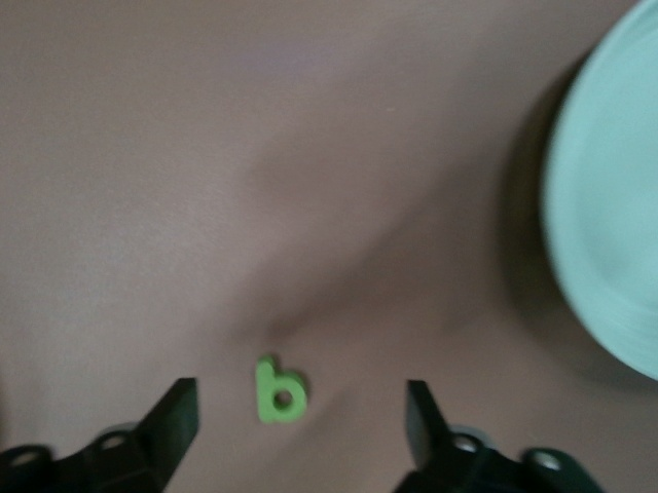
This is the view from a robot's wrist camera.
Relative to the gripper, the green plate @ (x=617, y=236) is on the right.
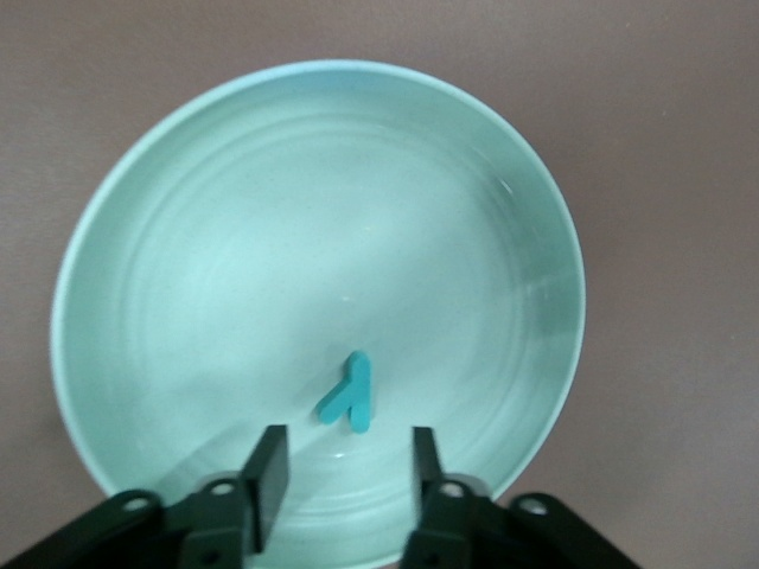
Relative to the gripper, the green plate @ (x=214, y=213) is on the left.
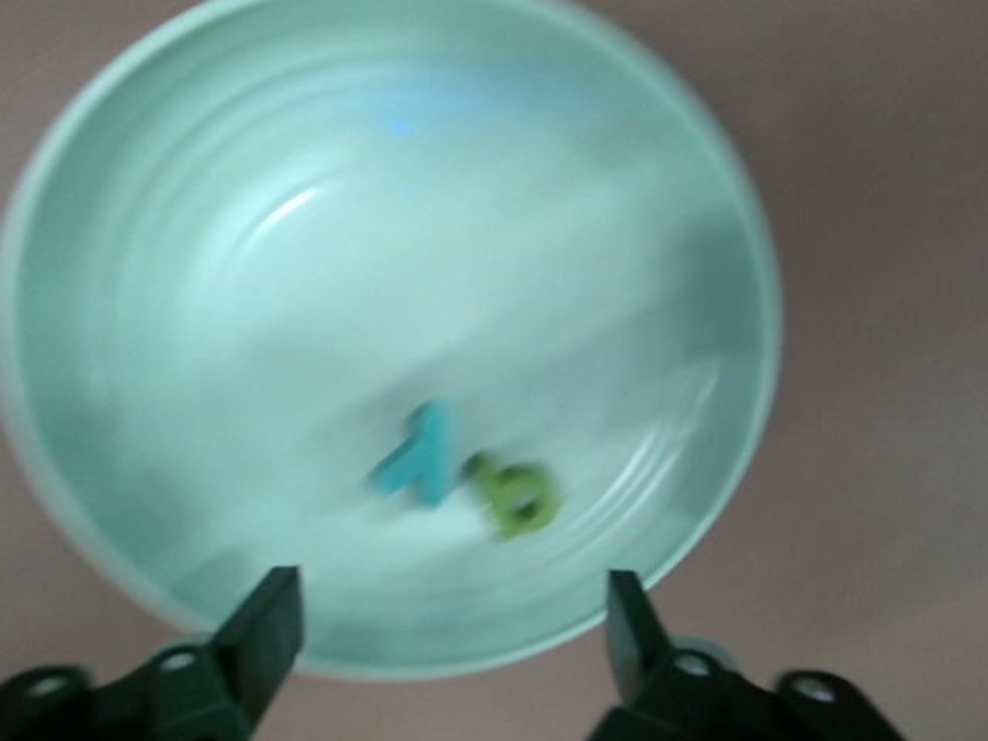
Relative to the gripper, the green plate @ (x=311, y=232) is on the left.
